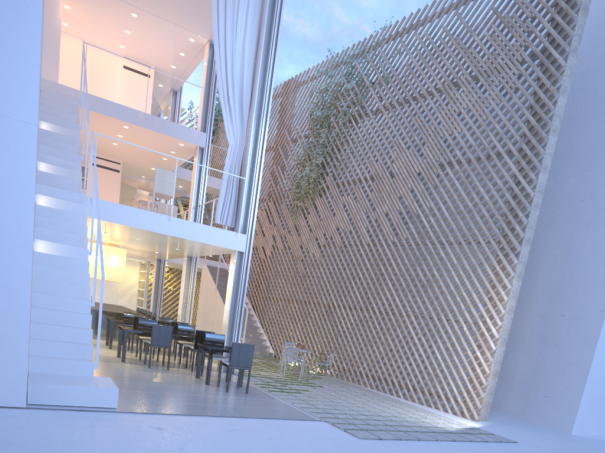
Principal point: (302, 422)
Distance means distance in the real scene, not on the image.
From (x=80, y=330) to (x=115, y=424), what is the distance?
997 mm

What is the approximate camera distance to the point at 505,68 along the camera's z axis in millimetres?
4401

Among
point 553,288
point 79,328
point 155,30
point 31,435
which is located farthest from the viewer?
point 155,30

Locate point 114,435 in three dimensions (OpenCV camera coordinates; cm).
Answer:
(-93, 7, 240)

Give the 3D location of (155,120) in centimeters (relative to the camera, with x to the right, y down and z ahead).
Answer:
(-175, -359, 578)

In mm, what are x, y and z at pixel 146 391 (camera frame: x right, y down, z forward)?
(-1123, -214, 3494)

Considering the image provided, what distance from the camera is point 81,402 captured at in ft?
9.11

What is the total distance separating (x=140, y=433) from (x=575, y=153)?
16.9 ft

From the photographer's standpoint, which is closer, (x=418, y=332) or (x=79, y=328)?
(x=79, y=328)

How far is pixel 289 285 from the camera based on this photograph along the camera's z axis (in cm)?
724

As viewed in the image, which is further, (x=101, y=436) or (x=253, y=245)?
(x=253, y=245)

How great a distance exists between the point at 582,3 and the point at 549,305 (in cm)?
249

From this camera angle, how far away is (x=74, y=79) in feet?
21.0

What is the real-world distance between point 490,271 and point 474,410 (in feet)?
4.28

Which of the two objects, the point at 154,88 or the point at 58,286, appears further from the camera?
the point at 154,88

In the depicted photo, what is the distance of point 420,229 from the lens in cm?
520

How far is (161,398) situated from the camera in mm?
3364

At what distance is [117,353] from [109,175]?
4092mm

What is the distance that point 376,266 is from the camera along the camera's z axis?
5.75 meters

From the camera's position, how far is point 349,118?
6.18m

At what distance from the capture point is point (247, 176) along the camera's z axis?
4.72 m

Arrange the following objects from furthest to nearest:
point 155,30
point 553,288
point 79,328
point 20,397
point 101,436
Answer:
point 155,30
point 553,288
point 79,328
point 20,397
point 101,436

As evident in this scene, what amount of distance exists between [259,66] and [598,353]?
4.18 metres
